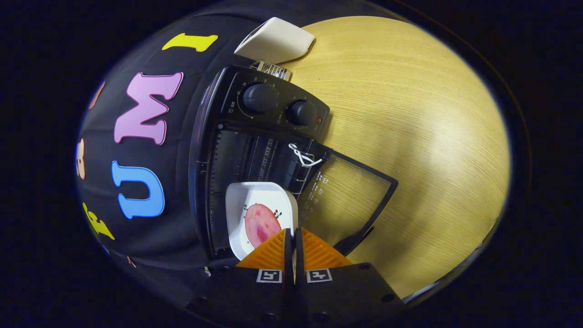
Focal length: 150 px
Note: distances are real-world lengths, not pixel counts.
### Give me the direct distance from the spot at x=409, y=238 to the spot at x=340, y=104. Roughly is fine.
Approx. 0.28 metres

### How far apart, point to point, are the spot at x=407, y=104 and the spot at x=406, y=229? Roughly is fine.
Approx. 0.21 metres

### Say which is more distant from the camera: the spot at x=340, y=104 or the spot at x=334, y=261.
The spot at x=340, y=104

